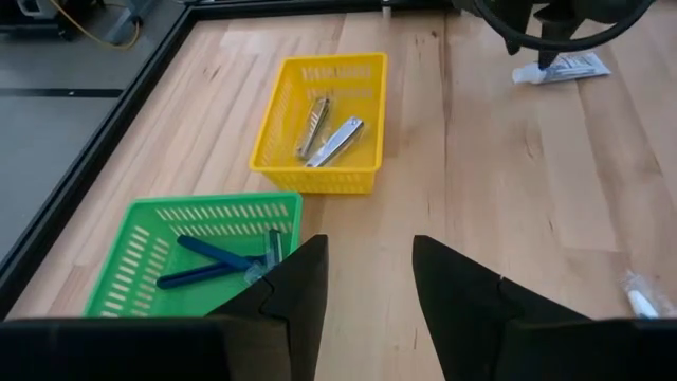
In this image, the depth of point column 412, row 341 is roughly 25.3 cm.
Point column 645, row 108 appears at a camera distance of 33.8 cm.
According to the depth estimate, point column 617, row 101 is 34.7 cm from the camera.
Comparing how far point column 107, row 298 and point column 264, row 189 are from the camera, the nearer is point column 107, row 298.
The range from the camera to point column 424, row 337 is 25.4 cm.
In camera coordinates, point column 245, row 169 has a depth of 36.7 cm.
